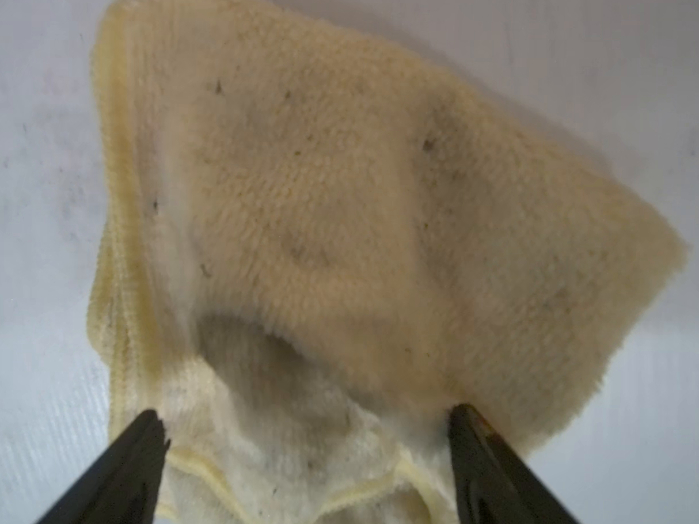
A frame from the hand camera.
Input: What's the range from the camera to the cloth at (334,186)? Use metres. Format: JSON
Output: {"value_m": 0.085}
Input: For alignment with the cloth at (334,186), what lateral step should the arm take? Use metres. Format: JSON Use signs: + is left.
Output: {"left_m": -0.008}
